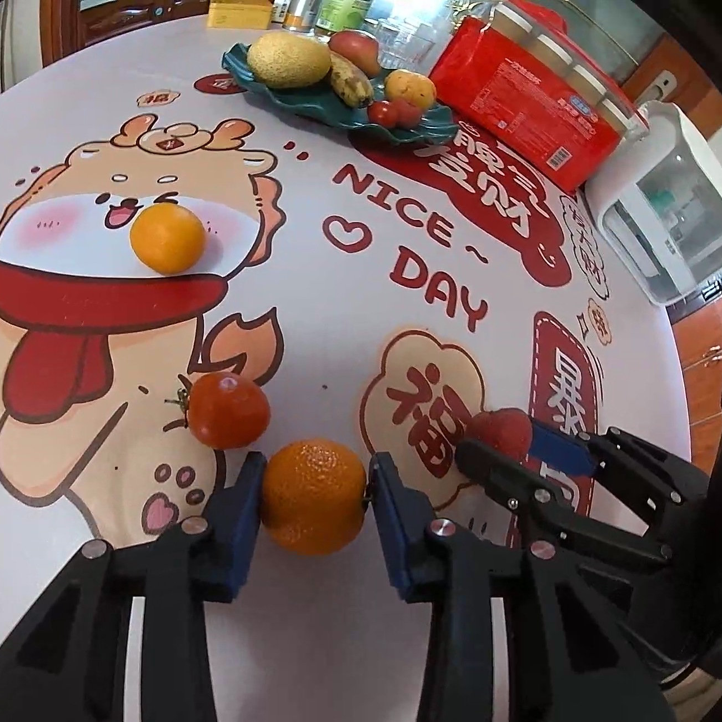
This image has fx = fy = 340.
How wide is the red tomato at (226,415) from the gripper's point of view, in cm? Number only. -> 3.0
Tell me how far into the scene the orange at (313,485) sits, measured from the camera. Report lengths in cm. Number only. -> 9.4
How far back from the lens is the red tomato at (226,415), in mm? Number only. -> 113
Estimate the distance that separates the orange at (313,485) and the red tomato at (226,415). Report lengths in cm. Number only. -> 3.9
